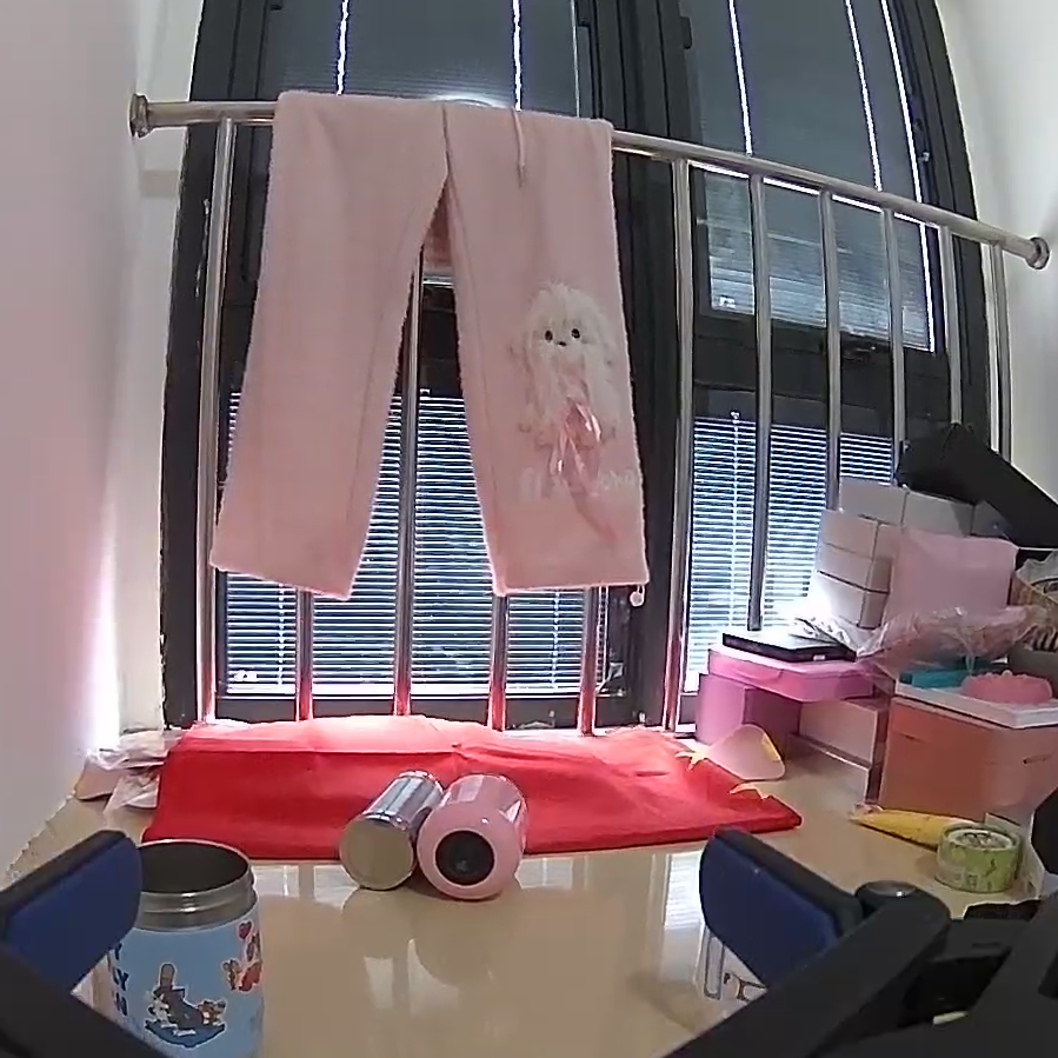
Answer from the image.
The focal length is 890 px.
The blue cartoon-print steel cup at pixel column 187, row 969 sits 39 cm from the camera.
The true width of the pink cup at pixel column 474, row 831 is 8 cm.
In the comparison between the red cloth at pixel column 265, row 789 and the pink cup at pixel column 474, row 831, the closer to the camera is the pink cup.
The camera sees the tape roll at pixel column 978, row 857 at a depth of 63 cm.
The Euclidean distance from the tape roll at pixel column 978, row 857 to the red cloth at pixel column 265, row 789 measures 68 cm.
